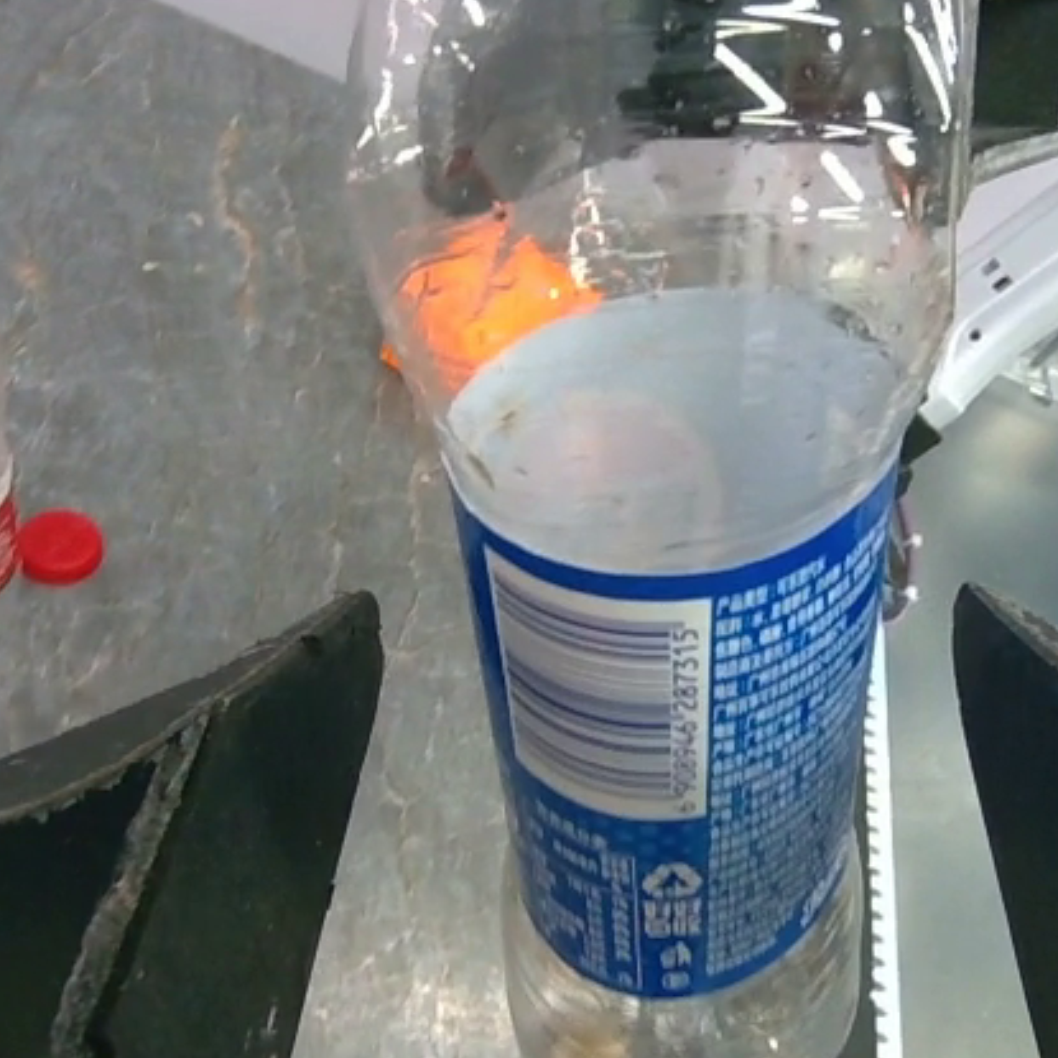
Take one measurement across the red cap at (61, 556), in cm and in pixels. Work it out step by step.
Physical size ≈ 3.2 cm
Endpoints: (61, 511), (61, 585)
Size in pixels = 585 − 511 = 74 px
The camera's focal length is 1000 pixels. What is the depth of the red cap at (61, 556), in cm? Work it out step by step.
Distance = focal length × physical size ÷ size in pixels = 1000 × 3.2 ÷ 74 = 43.2 cm
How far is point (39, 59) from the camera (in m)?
0.581
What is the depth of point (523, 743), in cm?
11.6
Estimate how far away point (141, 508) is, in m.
0.448
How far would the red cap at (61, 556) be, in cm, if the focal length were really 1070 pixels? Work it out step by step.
Distance = focal length × physical size ÷ size in pixels = 1070 × 3.2 ÷ 74 = 46.3 cm
